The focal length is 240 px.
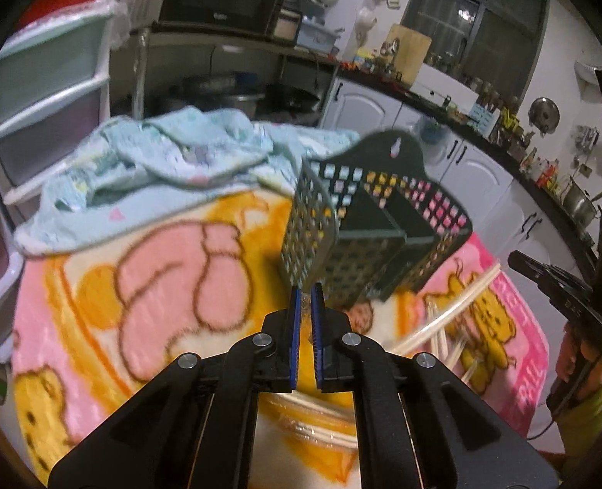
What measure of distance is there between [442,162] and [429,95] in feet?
2.256

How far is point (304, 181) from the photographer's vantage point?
170 mm

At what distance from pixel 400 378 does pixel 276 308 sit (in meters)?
0.156

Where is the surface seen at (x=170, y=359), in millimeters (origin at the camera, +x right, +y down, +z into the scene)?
(-102, 90, 149)

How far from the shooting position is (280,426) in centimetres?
13.8

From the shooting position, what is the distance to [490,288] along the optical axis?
327 mm

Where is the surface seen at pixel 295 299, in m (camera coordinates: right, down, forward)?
(-0.003, 0.025, 0.105)

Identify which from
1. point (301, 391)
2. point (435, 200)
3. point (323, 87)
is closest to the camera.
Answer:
point (301, 391)

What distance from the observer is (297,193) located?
7.36 inches

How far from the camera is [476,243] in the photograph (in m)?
0.414

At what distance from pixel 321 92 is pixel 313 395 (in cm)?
148.1

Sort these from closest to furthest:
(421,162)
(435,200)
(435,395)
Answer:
(435,395), (421,162), (435,200)

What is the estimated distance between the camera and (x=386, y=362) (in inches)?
2.55

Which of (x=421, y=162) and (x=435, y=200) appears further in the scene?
(x=435, y=200)

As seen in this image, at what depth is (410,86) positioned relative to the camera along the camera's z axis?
1.357 metres

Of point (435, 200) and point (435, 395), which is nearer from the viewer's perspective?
point (435, 395)

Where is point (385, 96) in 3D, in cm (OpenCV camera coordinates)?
(47.5, -82.9, 108.3)

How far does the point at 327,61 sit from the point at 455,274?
1.199m

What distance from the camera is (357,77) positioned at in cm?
108.4

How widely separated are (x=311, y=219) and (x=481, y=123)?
1912mm

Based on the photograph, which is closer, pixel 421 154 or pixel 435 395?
pixel 435 395

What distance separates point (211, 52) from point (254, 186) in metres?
0.940

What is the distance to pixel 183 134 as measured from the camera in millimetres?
311
